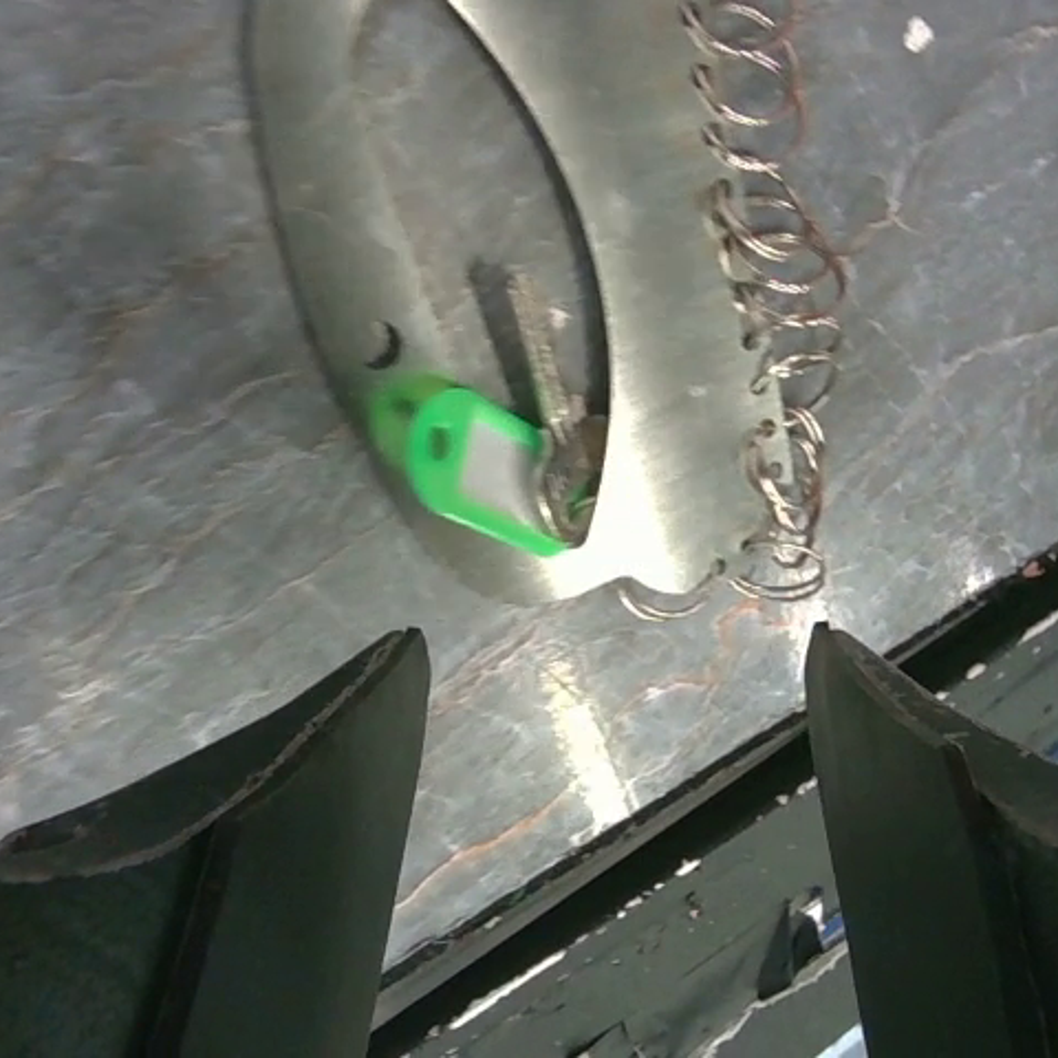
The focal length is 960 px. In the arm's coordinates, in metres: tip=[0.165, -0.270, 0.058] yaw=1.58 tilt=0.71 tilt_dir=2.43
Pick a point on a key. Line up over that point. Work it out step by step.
Key: pixel (534, 364)
Going straight down, the gripper lands at: (497, 549)
Offset right in the picture ≈ 0.009 m
Offset up in the picture ≈ 0.036 m
Picture right, in the arm's axes = (cos(yaw), sin(yaw)) = (cos(1.58), sin(1.58)) = (-0.009, 1.000)
Picture up, in the arm's axes = (-sin(yaw), cos(yaw)) = (-1.000, -0.009)
Move = offset right × picture right + offset up × picture up = 0.009 × (-0.009, 1.000) + 0.036 × (-1.000, -0.009) = (-0.036, 0.009) m
Target = tip + move = (0.165, -0.270) + (-0.036, 0.009) = (0.129, -0.261) m
Distance to move = √((-0.036)² + 0.009²) = 0.037 m
Lined up before moving (within 0.02 m)? 0.037 ≥ 0.02, so no
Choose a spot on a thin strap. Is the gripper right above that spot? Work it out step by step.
Thin strap: pixel (340, 243)
Going straight down, the gripper lands at: (497, 549)
Offset right in the picture ≈ -0.024 m
Offset up in the picture ≈ 0.060 m
Picture right, in the arm's axes = (cos(yaw), sin(yaw)) = (cos(1.58), sin(1.58)) = (-0.009, 1.000)
Picture up, in the arm's axes = (-sin(yaw), cos(yaw)) = (-1.000, -0.009)
Move = offset right × picture right + offset up × picture up = -0.024 × (-0.009, 1.000) + 0.060 × (-1.000, -0.009) = (-0.060, -0.025) m
Target = tip + move = (0.165, -0.270) + (-0.060, -0.025) = (0.105, -0.295) m
Distance to move = √((-0.060)² + (-0.025)²) = 0.065 m
Lined up (within 0.02 m)? 0.065 ≥ 0.02, so no
